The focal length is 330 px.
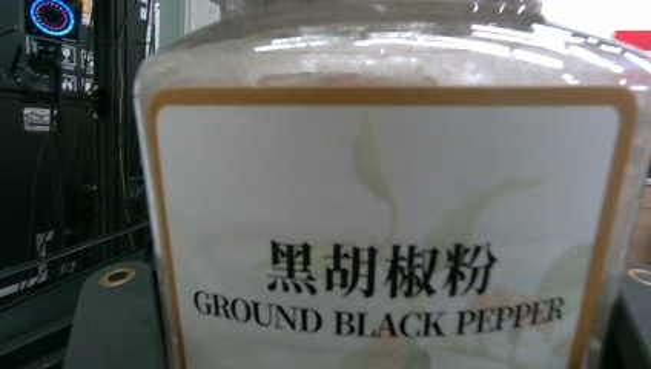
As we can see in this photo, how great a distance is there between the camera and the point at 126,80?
1.18 metres

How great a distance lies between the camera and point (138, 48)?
1.22 meters

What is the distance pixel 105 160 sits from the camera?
3.970ft

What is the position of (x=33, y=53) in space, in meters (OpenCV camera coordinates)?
(-0.832, -0.373, 0.946)

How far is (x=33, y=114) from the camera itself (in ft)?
4.57

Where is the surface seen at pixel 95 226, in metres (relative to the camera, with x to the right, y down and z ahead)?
(-0.879, 0.164, 1.272)

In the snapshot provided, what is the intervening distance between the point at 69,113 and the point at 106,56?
0.755 ft

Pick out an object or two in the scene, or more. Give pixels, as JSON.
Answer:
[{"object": "printed label", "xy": [390, 223]}]

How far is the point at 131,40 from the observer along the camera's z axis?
3.860ft

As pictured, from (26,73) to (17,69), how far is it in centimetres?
2.4

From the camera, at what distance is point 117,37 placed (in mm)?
1122

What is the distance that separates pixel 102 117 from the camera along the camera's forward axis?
1.18 m

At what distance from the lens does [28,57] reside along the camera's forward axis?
94.4cm

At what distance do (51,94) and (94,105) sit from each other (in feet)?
0.51
